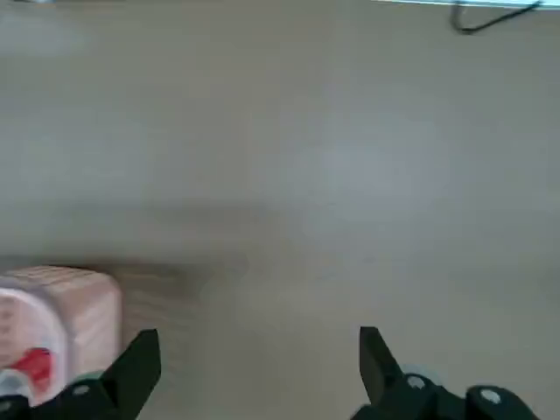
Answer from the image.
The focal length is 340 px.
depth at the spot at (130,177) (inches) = 20
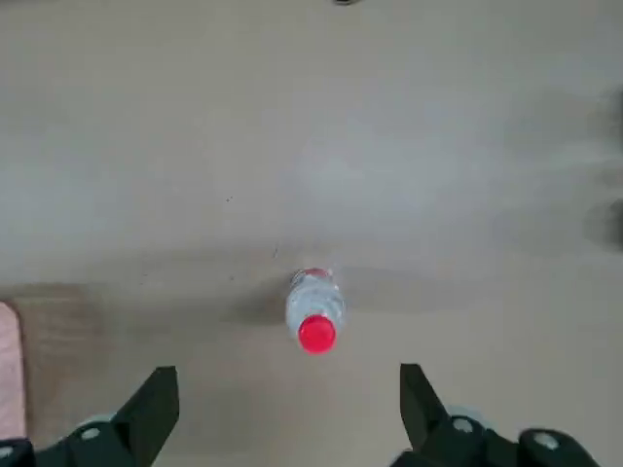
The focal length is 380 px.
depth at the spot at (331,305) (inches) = 14
